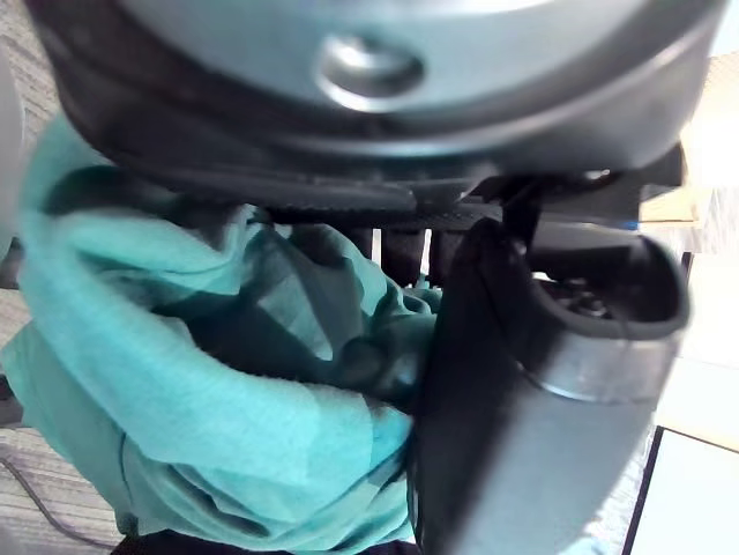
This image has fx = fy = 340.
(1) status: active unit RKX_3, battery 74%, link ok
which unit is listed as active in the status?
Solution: RKX_3
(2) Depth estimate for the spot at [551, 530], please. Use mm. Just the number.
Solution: 62
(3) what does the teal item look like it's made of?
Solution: It looks like soft woven fabric.
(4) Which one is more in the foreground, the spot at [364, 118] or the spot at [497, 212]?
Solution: spot at [364, 118]
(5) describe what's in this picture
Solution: A close-up wrist view shows dark gripper parts over a crumpled teal cloth, with a grey streaked surface at the left and a bright, washed-out background at the right.
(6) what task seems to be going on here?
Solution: Handling a piece of cloth
